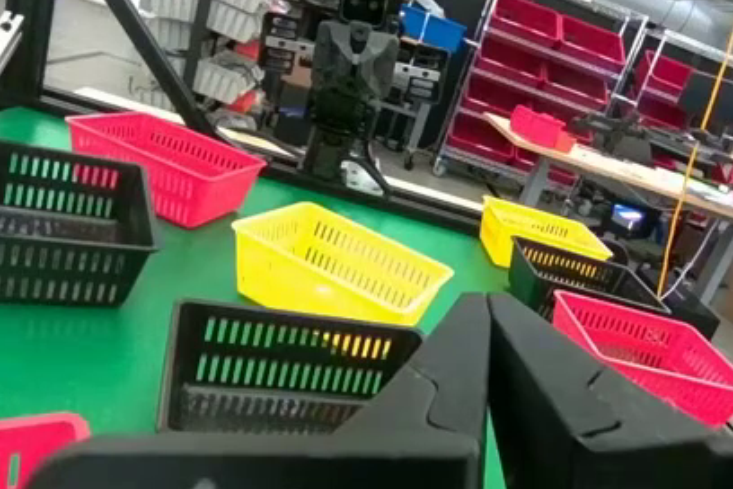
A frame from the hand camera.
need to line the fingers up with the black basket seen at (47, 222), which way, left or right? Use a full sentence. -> For alignment with the black basket seen at (47, 222), the direction of travel is left.
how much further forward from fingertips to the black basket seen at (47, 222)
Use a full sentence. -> To be level with the black basket seen at (47, 222), the gripper must still advance 31 centimeters.
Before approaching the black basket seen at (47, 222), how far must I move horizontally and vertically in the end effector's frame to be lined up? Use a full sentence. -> Aligning the claw with the black basket seen at (47, 222) in the tool frame takes 30 centimeters left and 10 centimeters down.
